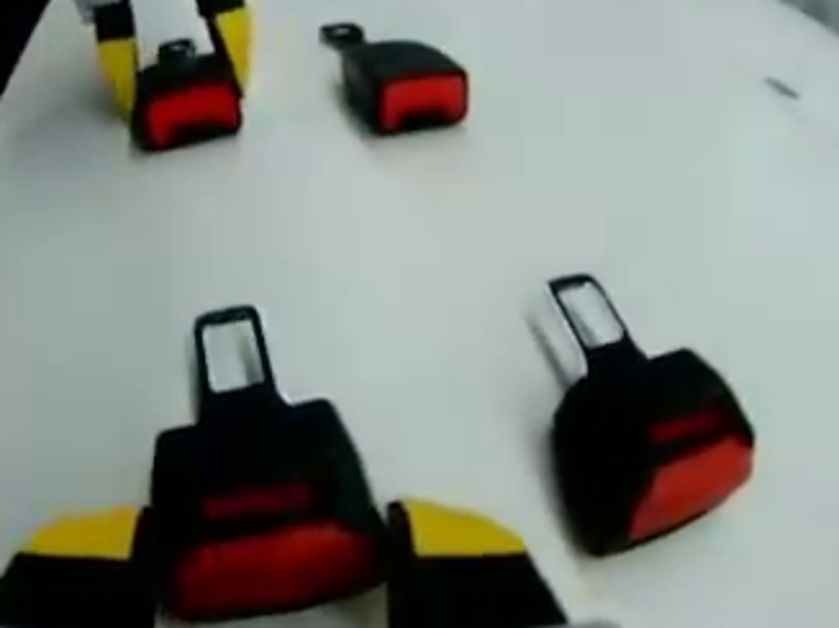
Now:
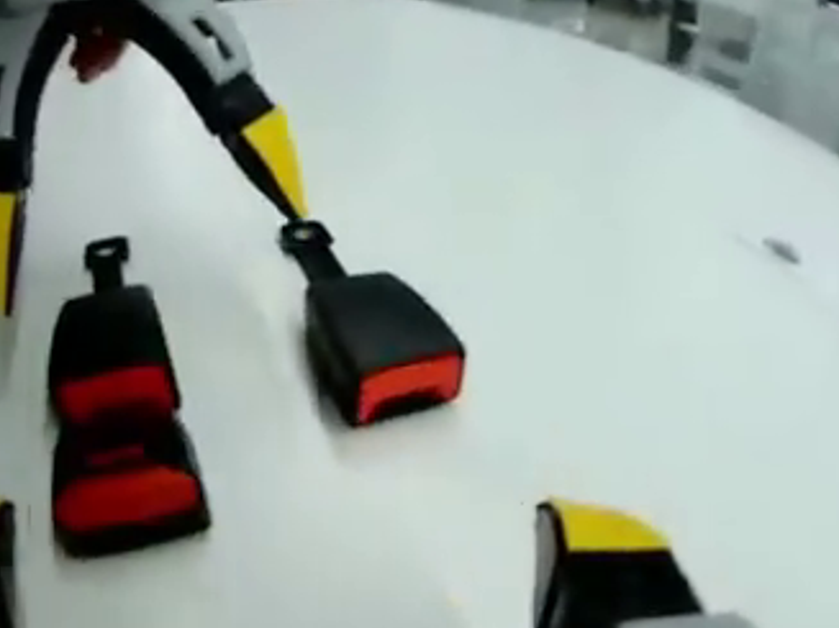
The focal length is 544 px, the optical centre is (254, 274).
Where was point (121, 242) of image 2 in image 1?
[187, 42]
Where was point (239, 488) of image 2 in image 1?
[287, 172]
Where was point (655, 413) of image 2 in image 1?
[644, 157]
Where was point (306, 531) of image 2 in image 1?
[342, 196]
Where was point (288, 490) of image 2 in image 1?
[327, 173]
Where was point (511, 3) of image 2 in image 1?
out of view
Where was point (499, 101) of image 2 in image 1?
out of view
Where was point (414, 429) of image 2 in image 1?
[430, 139]
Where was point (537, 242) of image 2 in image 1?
[544, 46]
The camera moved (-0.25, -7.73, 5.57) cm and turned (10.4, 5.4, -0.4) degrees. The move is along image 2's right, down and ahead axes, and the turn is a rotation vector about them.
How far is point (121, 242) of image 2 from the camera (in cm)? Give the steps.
Same point in image 1: (187, 42)
Lens distortion: too large to triangulate
Depth by eye ≈ 32.1 cm
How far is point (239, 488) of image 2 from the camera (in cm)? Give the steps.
Same point in image 1: (287, 172)
Lens distortion: too large to triangulate
Depth by eye ≈ 18.2 cm
